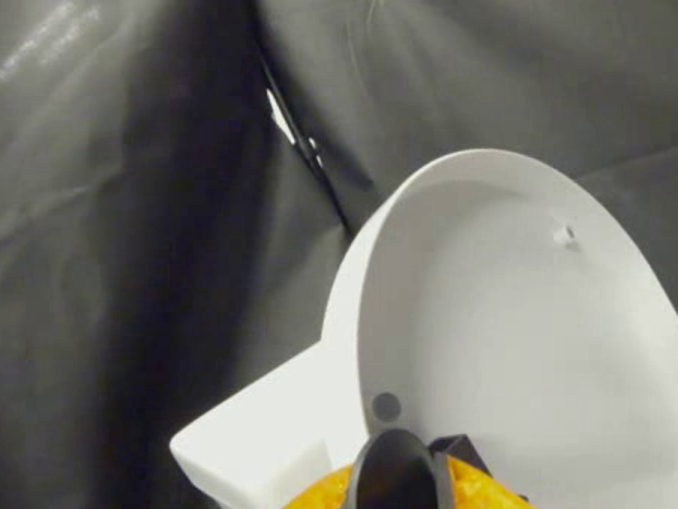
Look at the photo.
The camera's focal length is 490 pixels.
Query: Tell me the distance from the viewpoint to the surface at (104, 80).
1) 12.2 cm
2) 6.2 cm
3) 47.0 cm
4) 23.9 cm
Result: 3) 47.0 cm
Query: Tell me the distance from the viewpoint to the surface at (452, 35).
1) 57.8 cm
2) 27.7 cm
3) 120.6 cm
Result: 1) 57.8 cm
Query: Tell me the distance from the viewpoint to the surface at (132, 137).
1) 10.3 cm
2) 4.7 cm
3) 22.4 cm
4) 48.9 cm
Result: 4) 48.9 cm
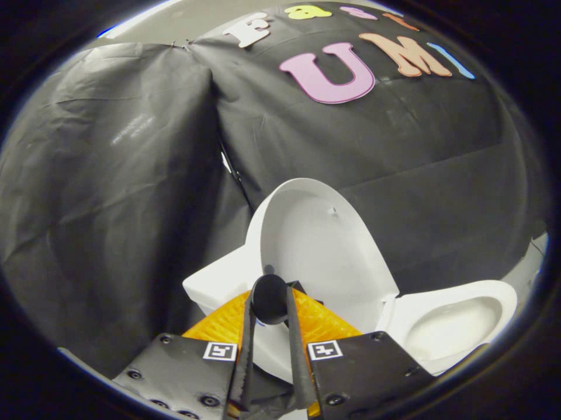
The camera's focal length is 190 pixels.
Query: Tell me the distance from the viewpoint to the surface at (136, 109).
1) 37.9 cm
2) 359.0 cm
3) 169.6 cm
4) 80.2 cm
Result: 1) 37.9 cm
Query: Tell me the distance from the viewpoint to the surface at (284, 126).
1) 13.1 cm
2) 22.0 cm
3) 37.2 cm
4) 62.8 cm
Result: 4) 62.8 cm
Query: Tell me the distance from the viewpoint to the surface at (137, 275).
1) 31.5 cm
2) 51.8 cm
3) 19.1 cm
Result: 1) 31.5 cm
